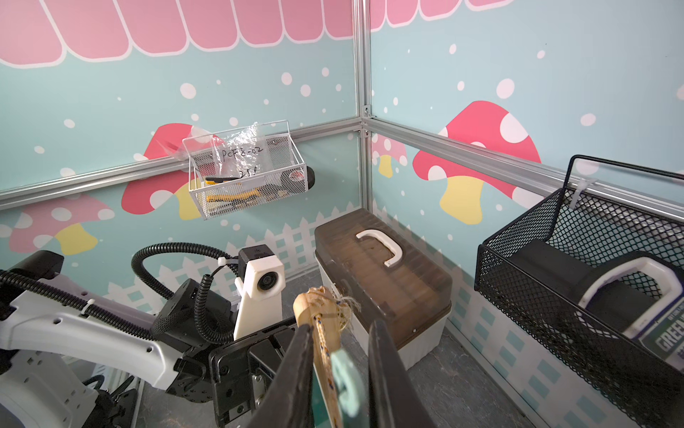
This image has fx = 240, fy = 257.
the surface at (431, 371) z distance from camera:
533 mm
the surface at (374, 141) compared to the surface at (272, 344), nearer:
the surface at (272, 344)
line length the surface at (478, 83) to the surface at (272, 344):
490 mm
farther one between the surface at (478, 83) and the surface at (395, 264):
the surface at (395, 264)
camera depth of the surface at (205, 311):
266 mm
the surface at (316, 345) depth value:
141 mm
